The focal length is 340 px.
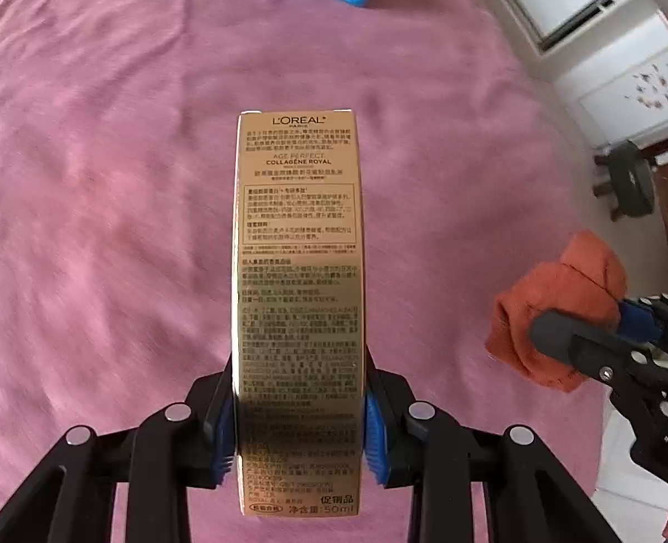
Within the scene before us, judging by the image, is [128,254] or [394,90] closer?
[128,254]

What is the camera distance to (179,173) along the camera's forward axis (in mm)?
167

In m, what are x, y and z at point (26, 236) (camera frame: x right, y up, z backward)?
(-0.174, 0.019, -0.135)

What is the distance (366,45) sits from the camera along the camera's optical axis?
8.39 inches

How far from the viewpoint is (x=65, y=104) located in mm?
146

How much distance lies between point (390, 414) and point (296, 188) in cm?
6.6

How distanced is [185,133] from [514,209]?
23.8cm

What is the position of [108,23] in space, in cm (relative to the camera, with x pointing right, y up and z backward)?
(-15.7, 18.0, -15.5)

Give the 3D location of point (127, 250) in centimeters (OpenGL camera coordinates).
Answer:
(-10.7, 1.1, -15.4)

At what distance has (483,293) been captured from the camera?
21.8 centimetres

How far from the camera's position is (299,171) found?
0.093 m

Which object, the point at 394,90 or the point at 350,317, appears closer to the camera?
the point at 350,317

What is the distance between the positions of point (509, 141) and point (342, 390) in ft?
0.859

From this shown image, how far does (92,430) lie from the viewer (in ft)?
0.202

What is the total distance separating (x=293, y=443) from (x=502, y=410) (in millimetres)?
196

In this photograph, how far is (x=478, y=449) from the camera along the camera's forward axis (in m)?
0.071

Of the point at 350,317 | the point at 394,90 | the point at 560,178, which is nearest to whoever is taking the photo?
the point at 350,317

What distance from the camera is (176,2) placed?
17.2 centimetres

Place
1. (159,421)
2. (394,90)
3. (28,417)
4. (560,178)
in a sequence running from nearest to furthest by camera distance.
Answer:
(159,421), (28,417), (394,90), (560,178)

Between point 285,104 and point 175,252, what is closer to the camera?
point 175,252

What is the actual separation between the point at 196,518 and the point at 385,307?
170 mm

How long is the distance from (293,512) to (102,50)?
0.273 meters

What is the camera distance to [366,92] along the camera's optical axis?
207mm
